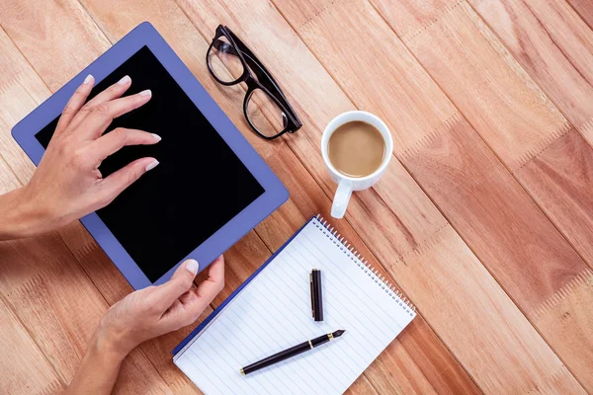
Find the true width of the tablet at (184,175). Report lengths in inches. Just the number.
7.3
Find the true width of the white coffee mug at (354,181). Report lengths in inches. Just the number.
2.7
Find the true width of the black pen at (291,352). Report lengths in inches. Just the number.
0.4
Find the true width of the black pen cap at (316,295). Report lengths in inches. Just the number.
0.4
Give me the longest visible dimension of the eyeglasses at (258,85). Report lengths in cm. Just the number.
14.4
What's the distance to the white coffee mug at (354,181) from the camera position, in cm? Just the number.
74.2
